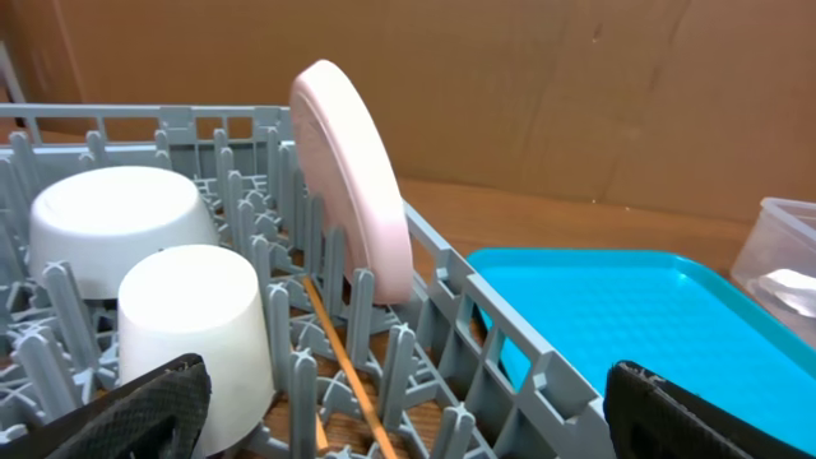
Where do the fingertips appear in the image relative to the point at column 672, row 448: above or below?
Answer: above
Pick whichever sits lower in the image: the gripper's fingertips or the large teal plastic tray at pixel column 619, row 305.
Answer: the gripper's fingertips
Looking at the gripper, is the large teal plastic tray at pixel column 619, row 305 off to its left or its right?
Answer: right
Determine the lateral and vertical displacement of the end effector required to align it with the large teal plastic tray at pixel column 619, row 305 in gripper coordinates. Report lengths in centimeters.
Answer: right by 20.6cm, down by 17.2cm
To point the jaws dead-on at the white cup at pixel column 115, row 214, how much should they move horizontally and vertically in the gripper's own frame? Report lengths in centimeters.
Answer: left by 18.0cm, down by 3.0cm
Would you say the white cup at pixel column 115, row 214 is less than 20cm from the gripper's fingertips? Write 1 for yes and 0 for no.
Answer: 0
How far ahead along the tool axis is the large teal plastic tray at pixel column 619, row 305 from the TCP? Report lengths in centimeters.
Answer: 26.1cm
